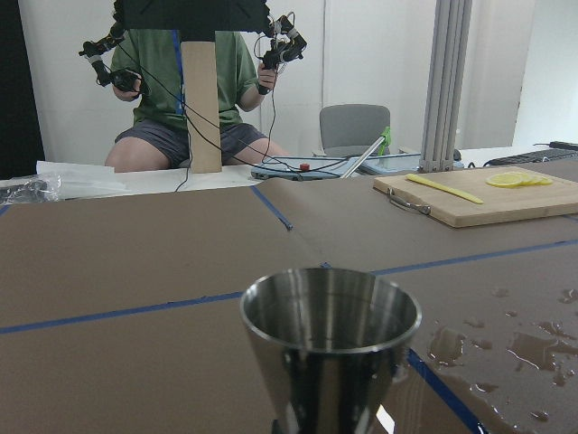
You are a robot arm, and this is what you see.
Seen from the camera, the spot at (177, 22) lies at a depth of 120 cm.
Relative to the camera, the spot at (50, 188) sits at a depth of 97 cm.
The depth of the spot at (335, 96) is 280 cm.
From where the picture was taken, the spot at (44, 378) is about 29 cm away.
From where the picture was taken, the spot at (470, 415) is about 26 cm away.
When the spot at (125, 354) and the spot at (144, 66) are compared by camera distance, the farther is the spot at (144, 66).
